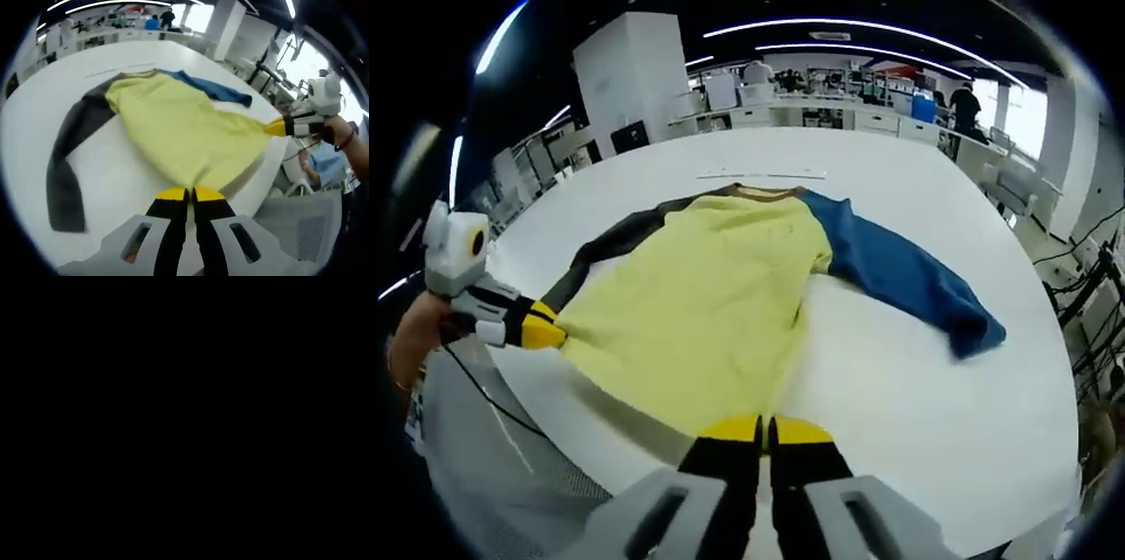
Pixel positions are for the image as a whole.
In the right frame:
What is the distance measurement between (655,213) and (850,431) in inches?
16.80

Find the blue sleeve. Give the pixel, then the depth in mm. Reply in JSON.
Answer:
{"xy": [902, 280], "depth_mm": 250}

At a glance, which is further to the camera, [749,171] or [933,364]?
[749,171]

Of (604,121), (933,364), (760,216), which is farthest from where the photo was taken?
(604,121)

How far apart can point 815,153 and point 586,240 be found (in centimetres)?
60.4

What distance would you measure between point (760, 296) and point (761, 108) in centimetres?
222.6

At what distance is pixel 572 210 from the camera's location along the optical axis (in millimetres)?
584

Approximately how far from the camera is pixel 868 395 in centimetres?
17.9

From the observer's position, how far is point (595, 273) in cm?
32.9

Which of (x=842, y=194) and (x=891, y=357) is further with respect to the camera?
(x=842, y=194)

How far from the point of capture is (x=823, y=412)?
6.91 inches

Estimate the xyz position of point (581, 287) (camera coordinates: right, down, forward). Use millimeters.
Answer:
(-288, -20, 315)

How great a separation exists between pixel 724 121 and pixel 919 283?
3.93 metres

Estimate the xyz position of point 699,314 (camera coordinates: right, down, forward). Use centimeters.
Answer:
(-5.7, 1.3, 22.0)

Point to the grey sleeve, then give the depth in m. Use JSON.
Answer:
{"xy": [606, 251], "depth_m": 0.354}

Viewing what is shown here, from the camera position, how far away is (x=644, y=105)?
64.92 inches

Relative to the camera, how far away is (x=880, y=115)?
144.9 centimetres

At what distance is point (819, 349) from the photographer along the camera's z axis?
21.2 cm

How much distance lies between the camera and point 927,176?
0.46 meters
